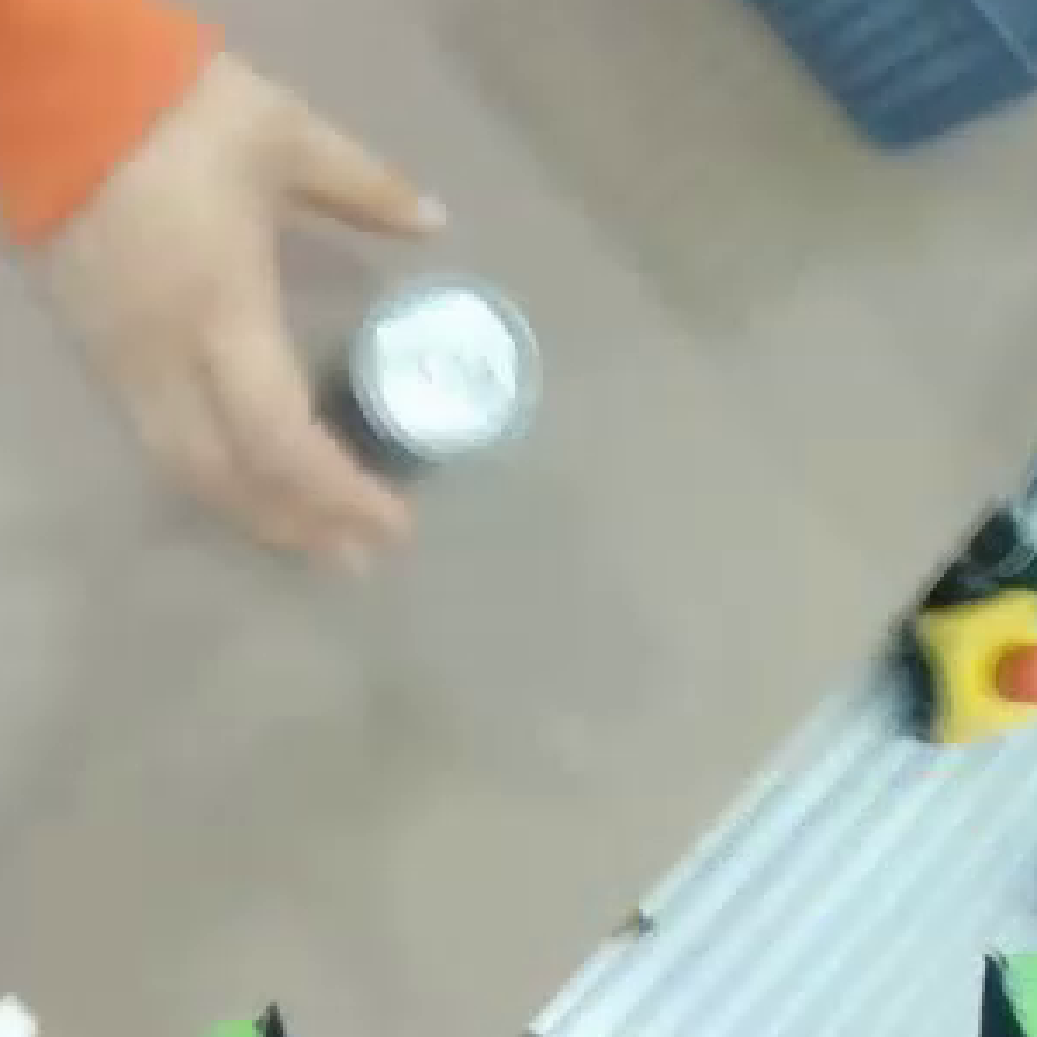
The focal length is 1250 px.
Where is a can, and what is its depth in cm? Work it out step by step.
Location: (440, 364)
Endpoints: (403, 288), (459, 455)
Size in pixels = √((459 − 403)² + (455 − 288)²) = 176 px
Actual size ≈ 5.4 cm
Distance from the camera = focal length × actual size ÷ size in pixels = 1250 × 5.4 ÷ 176 = 38.4 cm
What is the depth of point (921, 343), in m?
0.585
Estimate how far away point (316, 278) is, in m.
0.476
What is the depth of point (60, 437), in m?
0.440
